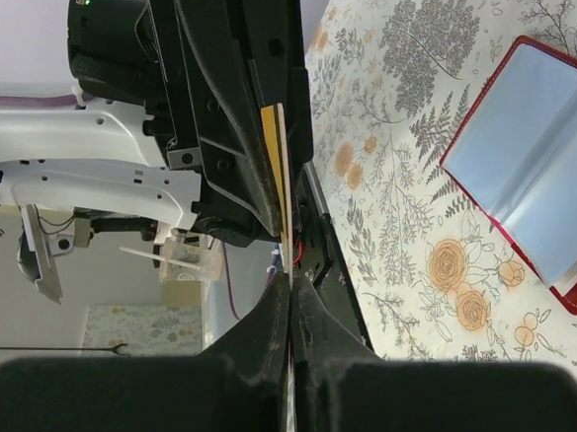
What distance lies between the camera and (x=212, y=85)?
174 mm

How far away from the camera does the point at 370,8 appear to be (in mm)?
500

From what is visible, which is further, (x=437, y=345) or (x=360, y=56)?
(x=360, y=56)

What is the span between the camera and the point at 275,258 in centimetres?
63.0

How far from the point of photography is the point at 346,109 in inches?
20.24

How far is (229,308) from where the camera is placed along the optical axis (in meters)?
0.825

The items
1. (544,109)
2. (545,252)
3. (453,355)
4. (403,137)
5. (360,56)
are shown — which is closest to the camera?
(545,252)

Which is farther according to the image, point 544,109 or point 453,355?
point 453,355

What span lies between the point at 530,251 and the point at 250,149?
0.596 ft

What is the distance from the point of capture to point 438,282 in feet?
1.053

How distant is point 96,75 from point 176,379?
0.923 feet

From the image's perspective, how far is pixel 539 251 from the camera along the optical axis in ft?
0.789

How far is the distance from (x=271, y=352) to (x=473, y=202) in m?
0.261

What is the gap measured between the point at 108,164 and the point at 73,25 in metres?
0.210

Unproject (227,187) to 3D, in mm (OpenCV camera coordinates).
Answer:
(-28, -13, 198)

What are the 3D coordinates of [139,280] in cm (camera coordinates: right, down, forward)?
(-75.0, 32.8, 215.5)

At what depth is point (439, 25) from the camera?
0.374m

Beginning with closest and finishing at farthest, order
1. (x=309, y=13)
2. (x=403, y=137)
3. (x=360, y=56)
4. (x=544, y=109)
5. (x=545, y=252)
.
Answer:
(x=545, y=252), (x=544, y=109), (x=403, y=137), (x=360, y=56), (x=309, y=13)

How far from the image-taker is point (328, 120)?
0.551 metres

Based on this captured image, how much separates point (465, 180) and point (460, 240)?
0.142 ft

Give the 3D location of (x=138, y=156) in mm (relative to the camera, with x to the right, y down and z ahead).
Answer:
(-121, -48, 348)

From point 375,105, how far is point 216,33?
30.3 cm

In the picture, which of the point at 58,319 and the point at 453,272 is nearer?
the point at 453,272
